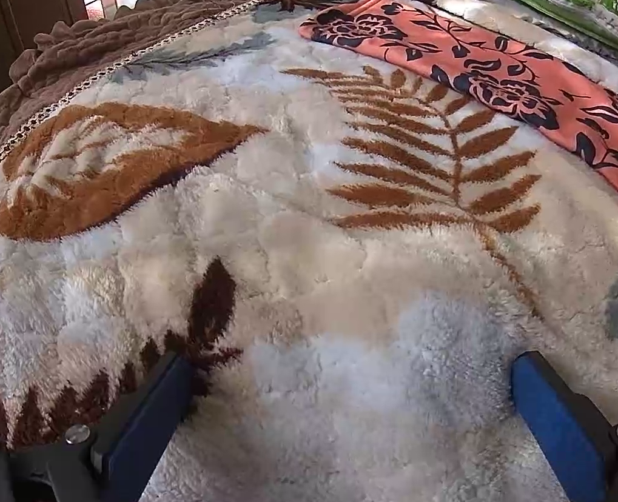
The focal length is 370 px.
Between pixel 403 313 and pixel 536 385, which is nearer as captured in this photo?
pixel 536 385

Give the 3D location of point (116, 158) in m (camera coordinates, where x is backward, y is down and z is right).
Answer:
(-0.169, -0.046, -0.100)

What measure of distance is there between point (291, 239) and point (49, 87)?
0.879ft

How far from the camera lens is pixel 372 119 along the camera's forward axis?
0.187m

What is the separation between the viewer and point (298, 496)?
87 mm

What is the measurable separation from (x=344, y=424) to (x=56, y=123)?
0.779ft

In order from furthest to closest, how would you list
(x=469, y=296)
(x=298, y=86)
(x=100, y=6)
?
(x=100, y=6) > (x=298, y=86) > (x=469, y=296)

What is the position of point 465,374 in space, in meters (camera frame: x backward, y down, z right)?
(-0.095, 0.036, 0.044)

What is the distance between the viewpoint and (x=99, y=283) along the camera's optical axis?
0.421 ft

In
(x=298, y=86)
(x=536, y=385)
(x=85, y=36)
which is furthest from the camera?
(x=85, y=36)

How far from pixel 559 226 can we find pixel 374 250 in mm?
92

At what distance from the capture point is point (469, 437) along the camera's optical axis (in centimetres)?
8.7

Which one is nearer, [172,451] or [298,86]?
[172,451]

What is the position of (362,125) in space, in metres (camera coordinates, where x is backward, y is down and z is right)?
(-0.182, -0.064, 0.027)

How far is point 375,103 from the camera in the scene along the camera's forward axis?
0.651 feet

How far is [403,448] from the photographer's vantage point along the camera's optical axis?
89 millimetres

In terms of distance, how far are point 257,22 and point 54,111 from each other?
18.7cm

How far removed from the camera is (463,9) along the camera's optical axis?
287mm

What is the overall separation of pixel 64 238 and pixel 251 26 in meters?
0.239

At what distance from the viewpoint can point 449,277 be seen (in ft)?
0.364

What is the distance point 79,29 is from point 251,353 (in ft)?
1.189

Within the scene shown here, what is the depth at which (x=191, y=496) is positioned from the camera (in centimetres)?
8.7
